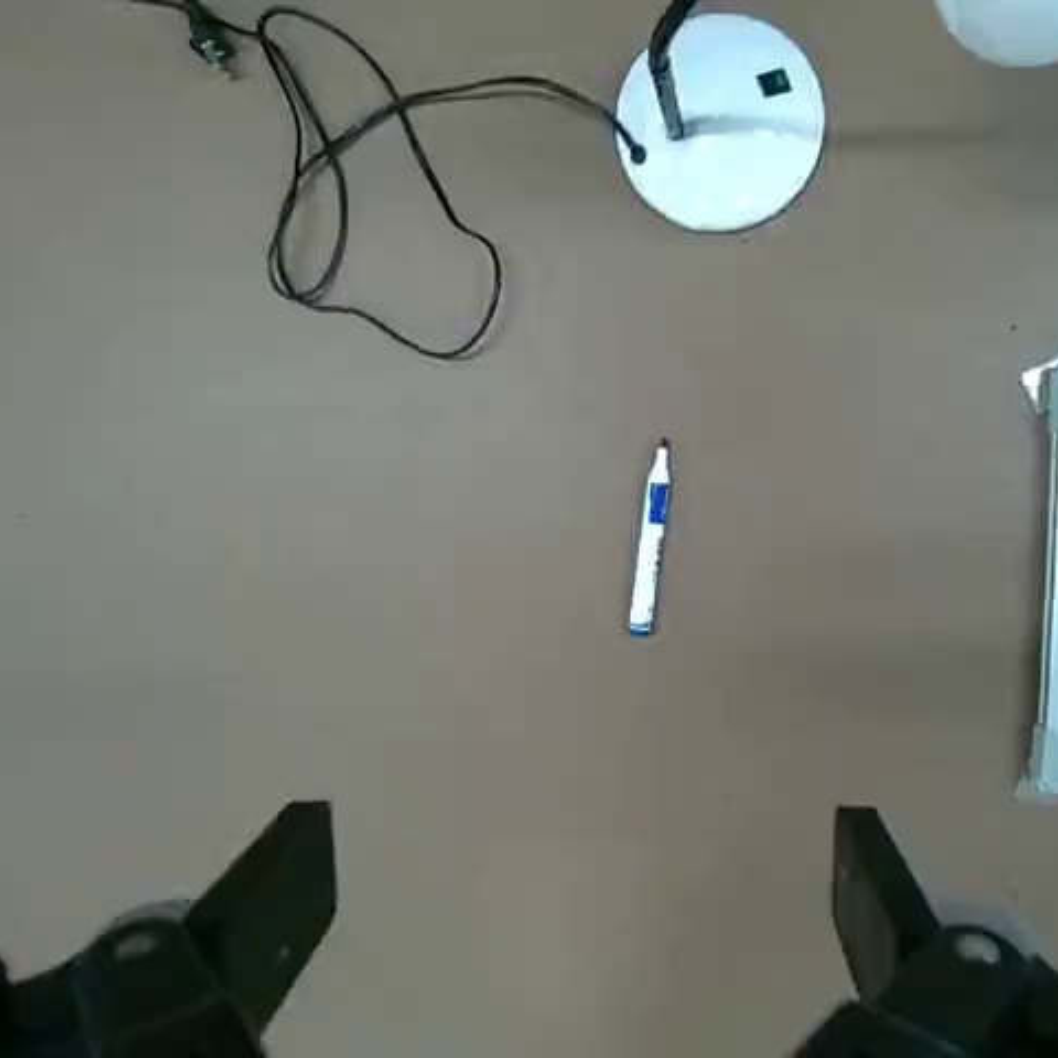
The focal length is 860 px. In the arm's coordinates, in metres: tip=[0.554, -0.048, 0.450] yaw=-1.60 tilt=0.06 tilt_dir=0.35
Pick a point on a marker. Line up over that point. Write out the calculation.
Marker: at (657, 483)
Where the gripper would land: (647, 570)
Gap right in the image: about 0.007 m
Gap up in the image: about 0.060 m
Image right, in the arm's axes = (cos(yaw), sin(yaw)) = (cos(-1.60), sin(-1.60)) = (-0.029, -1.000)
Image up, in the arm's axes = (-sin(yaw), cos(yaw)) = (1.000, -0.029)
Move = gap right * image right + gap up * image up = 0.007 * (-0.029, -1.000) + 0.060 * (1.000, -0.029) = (0.060, -0.009) m
Goal = tip + move = (0.554, -0.048) + (0.060, -0.009) = (0.614, -0.057) m
Length of the move = sqrt(0.060^2 + (-0.009)^2) = 0.061 m
Lined up before the move (within 0.02 m)? 0.061 >= 0.02, so no
